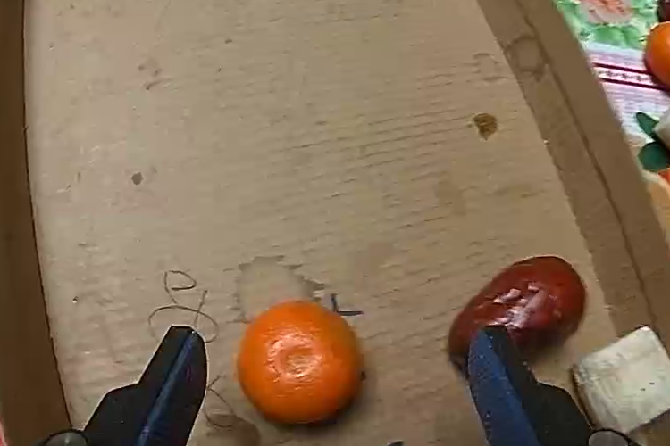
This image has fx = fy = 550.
The white chunk at x=629, y=381 or the cardboard box at x=266, y=67, farther from camera?
A. the white chunk
B. the cardboard box
Answer: B
Grasp planning: width of the orange at x=301, y=360?
A. 0.034m
B. 0.007m
C. 0.016m
D. 0.072m
Answer: A
Need depth of the orange at x=301, y=360 from the camera.
A. 0.140m
B. 0.087m
Answer: A
So how far is the cardboard box at x=266, y=67 from the white chunk at x=629, y=381?
A. 0.077m
B. 0.169m
C. 0.035m
Answer: B
